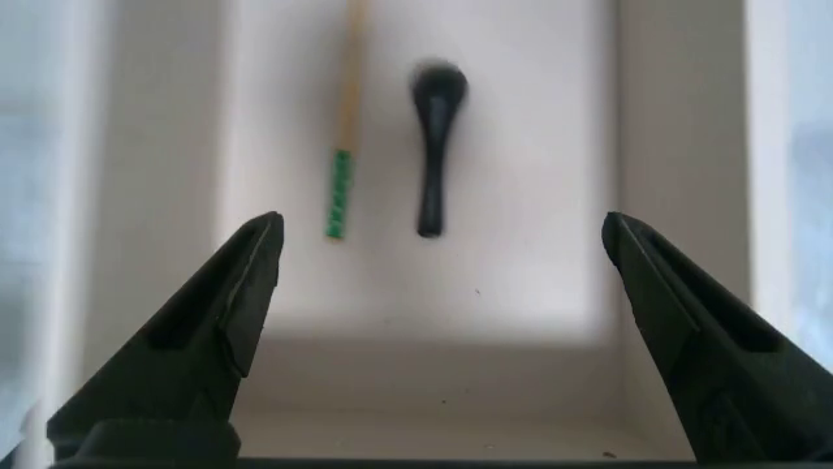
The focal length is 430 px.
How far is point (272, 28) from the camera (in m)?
0.331
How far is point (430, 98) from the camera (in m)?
0.311
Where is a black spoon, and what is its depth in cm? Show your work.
Position in the image: (440, 84)
Edges: (439, 64), (439, 233)
Size in pixels = 233 - 64 = 169 px
Actual size: about 12.6 cm
Distance from the camera = focal length * actual size / size in pixels = 430 * 12.6 / 169 = 32.1 cm
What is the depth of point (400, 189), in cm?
33.0
